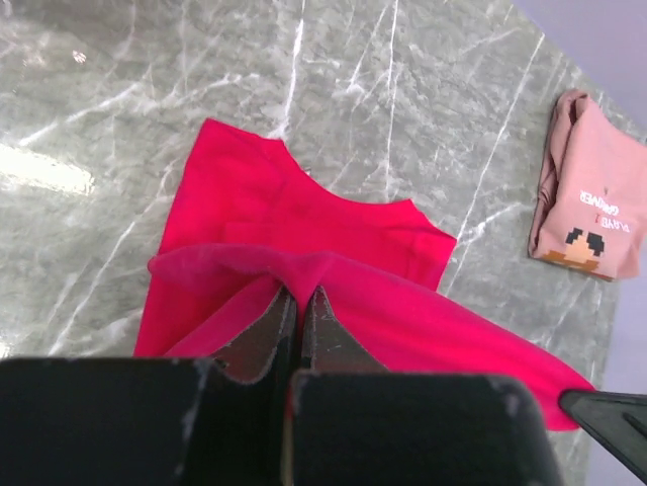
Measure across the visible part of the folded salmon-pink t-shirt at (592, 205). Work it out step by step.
True size ~ 20.3 cm
Edge pixels: (581, 271), (607, 119)
Apparent size = sqrt((607 - 581)**2 + (271 - 119)**2) = 154 px
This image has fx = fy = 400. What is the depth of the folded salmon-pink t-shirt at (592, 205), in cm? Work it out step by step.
Depth = focal length * true size / apparent size = 400 * 20.3 / 154 = 52.7 cm
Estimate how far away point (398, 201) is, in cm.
39.1
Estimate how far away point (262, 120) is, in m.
0.315
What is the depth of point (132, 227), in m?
0.272
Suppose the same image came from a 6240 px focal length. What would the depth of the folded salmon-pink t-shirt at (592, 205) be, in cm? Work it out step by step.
Depth = focal length * true size / apparent size = 6240 * 20.3 / 154 = 822.5 cm
